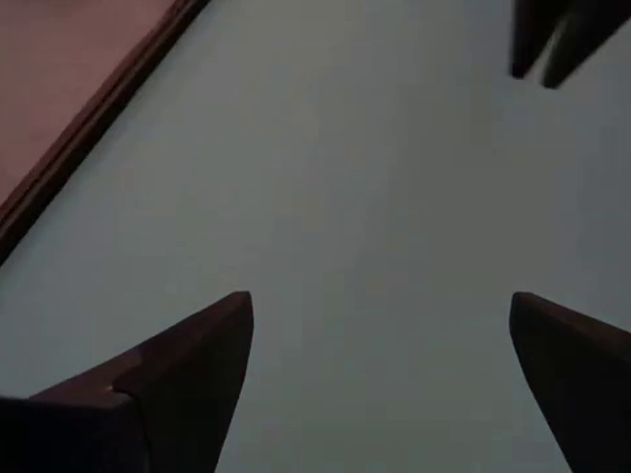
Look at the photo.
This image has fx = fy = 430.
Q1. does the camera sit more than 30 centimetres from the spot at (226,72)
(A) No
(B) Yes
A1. (B) Yes

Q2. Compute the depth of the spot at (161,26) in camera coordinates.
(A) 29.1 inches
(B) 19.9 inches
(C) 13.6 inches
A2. (B) 19.9 inches

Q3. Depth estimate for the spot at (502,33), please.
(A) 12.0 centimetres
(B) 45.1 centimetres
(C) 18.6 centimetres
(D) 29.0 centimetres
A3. (B) 45.1 centimetres

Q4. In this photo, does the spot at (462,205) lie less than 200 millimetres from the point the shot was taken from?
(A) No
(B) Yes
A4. (A) No

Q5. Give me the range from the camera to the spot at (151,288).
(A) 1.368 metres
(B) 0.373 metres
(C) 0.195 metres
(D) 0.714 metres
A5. (B) 0.373 metres

